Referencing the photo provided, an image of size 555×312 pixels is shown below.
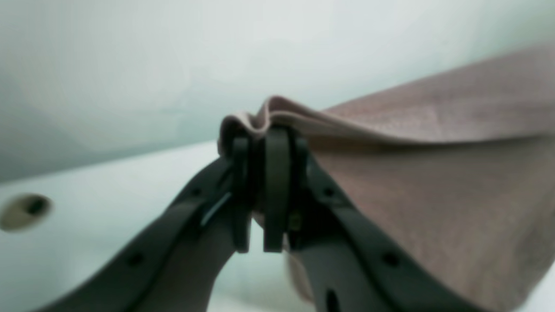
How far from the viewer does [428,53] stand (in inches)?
27.80

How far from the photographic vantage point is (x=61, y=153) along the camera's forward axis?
503 millimetres

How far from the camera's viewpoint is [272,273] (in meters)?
0.34

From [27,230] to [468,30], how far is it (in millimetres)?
954

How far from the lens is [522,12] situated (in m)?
0.75

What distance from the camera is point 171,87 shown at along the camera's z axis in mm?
520

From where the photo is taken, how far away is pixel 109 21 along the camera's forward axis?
43.5 centimetres

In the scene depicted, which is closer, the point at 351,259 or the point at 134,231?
the point at 351,259

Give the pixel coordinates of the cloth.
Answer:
[453, 184]

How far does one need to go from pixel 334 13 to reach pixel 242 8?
0.18 metres

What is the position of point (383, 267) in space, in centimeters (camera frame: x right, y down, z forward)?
(2.2, 2.3, 6.1)

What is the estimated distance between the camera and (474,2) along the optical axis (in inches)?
26.80

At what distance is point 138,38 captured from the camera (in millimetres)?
462

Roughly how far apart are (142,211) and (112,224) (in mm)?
40

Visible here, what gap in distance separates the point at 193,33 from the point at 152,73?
9.8cm

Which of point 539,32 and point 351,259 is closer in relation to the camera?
point 351,259

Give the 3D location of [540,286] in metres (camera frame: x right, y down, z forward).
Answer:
(0.305, 0.152, 0.338)

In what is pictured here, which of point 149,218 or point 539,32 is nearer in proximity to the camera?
point 149,218
